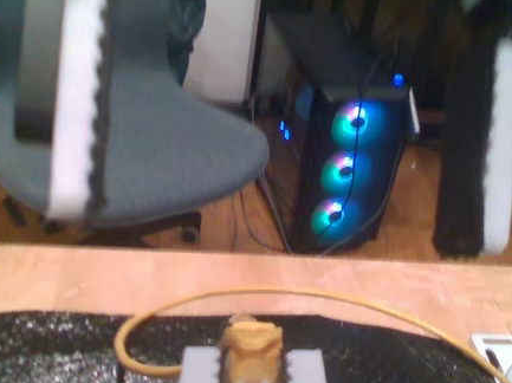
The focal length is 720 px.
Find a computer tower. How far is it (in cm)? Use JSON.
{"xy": [336, 116], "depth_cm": 167.2}
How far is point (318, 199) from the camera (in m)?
1.849
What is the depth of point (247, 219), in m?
2.075
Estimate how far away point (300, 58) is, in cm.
177.0
